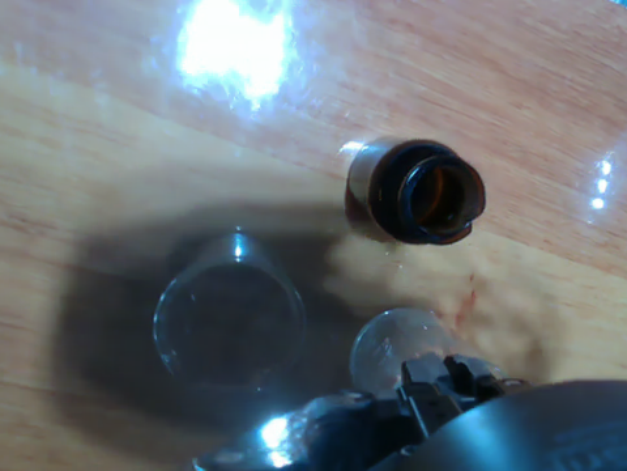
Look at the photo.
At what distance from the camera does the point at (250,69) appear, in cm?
Approx. 35.3 centimetres
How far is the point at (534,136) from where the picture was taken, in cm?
Approx. 38.3 centimetres
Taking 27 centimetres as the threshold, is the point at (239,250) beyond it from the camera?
Yes
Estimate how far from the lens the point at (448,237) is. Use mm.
Approx. 280 millimetres
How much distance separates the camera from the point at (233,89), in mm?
Approx. 354 millimetres
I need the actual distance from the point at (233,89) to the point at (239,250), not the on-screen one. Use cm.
Approx. 9.7 centimetres
